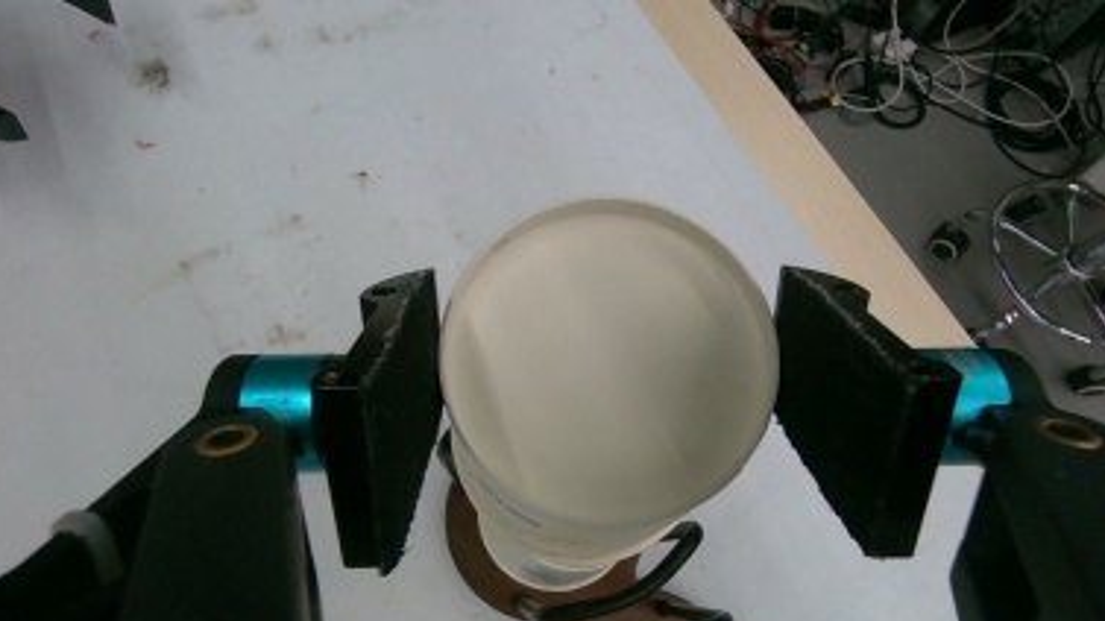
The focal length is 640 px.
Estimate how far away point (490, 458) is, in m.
0.097
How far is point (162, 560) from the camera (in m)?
0.054
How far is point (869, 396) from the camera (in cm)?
8.2
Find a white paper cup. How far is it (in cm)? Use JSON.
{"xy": [611, 338], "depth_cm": 10.4}
